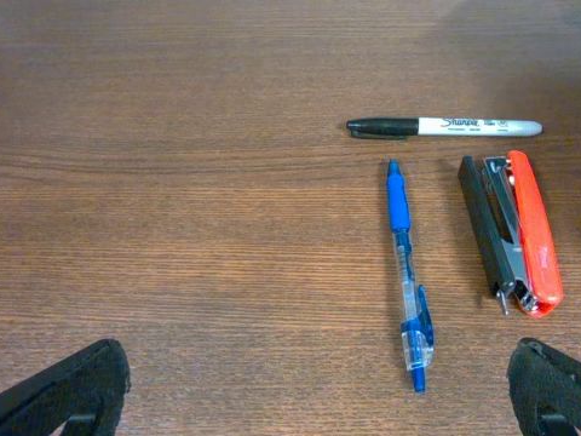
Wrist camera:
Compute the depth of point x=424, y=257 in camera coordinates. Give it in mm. Around 225 mm.
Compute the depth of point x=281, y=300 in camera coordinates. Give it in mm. Around 220 mm.
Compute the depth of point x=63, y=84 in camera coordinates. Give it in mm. Around 355 mm.
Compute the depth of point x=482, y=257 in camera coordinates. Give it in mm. Around 218 mm.
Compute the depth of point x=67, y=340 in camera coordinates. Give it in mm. Around 222 mm.
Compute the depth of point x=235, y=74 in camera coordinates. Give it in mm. Around 340 mm.
